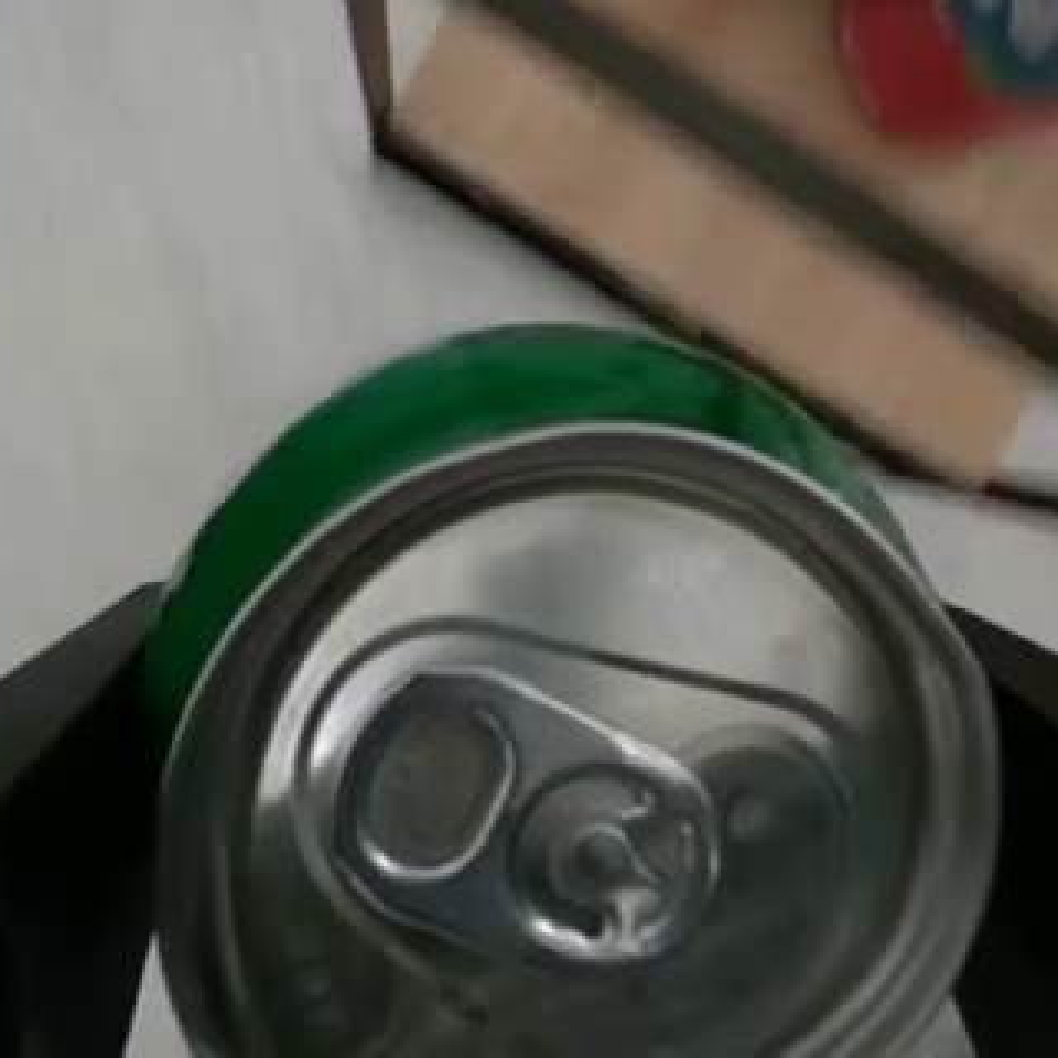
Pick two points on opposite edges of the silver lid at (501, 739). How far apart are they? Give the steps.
Actual size ≈ 5.6 cm
Endpoints: (175, 741), (989, 737)
Apparent size = √((989 - 175)² + (741 - 737)²) = 814 px
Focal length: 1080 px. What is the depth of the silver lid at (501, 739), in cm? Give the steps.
Distance from the camera = focal length · actual size / apparent size = 1080 · 5.6 / 814 = 7.4 cm
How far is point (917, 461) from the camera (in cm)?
30.7
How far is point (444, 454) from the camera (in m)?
0.07
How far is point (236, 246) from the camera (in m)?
0.33
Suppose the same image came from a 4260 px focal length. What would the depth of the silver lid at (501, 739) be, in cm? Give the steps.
Distance from the camera = focal length · actual size / apparent size = 4260 · 5.6 / 814 = 29.3 cm
